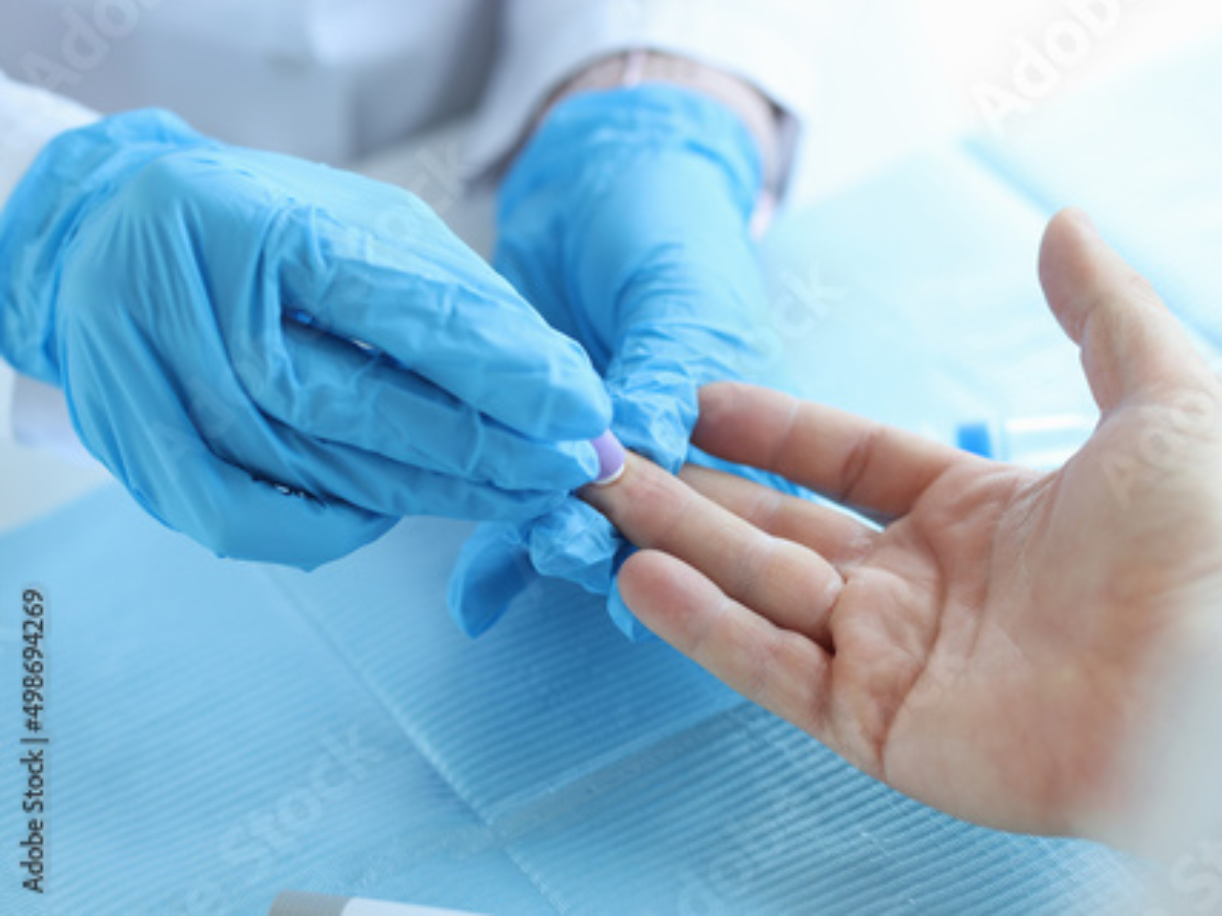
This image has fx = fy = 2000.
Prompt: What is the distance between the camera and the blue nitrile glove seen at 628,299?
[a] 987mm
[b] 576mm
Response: [b]

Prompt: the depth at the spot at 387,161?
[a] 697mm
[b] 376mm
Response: [a]

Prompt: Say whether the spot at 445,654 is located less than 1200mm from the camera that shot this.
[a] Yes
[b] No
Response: [a]

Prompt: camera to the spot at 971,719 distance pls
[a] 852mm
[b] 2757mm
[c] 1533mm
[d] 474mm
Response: [d]

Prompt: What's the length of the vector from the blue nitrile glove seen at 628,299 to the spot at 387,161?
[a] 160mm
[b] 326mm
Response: [a]

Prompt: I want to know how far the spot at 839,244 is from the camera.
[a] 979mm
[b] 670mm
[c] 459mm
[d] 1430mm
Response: [b]

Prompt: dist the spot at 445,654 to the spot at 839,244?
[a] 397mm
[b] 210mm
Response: [b]

